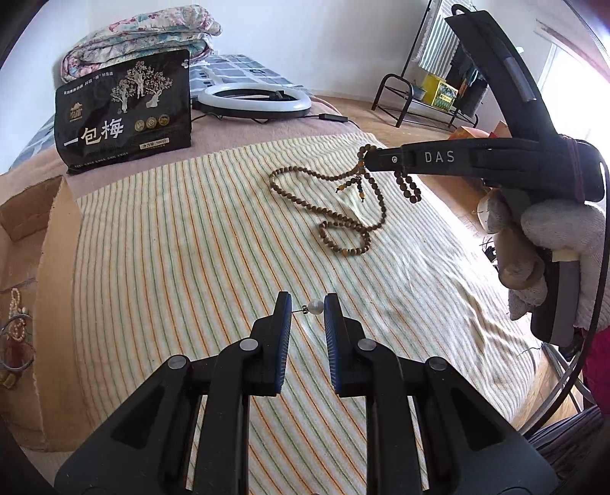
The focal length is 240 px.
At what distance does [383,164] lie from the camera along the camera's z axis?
0.172 metres

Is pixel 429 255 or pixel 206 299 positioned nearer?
pixel 206 299

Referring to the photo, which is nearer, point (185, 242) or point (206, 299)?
point (206, 299)

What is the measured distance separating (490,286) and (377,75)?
6.911 ft

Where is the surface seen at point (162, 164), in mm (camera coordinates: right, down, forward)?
(-199, -105, 270)

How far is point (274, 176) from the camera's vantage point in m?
0.281

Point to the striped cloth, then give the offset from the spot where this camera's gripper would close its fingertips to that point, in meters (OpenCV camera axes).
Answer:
[183, 243], offset (-0.114, -0.032, 0.068)

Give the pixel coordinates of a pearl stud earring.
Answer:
[315, 305]

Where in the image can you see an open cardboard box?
(57, 266)

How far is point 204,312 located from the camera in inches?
6.52

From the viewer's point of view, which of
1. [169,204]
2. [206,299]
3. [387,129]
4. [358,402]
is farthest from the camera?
[387,129]

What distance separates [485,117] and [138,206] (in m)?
3.275

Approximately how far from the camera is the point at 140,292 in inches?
6.23

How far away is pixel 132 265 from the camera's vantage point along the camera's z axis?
17.0 cm

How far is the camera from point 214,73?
0.659 meters

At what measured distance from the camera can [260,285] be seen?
7.61 inches

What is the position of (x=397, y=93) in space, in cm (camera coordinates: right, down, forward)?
(69.1, -111.0, 143.2)

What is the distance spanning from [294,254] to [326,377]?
114mm

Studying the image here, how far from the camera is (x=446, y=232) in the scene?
0.990 feet

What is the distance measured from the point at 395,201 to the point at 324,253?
0.156m

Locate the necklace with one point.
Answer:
(300,201)
